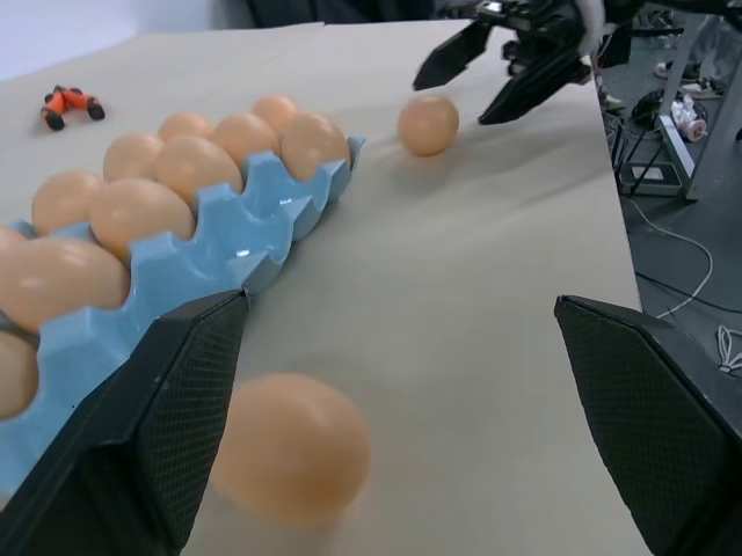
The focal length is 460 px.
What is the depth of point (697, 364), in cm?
6.6
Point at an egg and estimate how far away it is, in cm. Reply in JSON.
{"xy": [295, 448], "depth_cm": 12.3}
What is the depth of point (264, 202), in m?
0.260
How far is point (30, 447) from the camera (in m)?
0.146
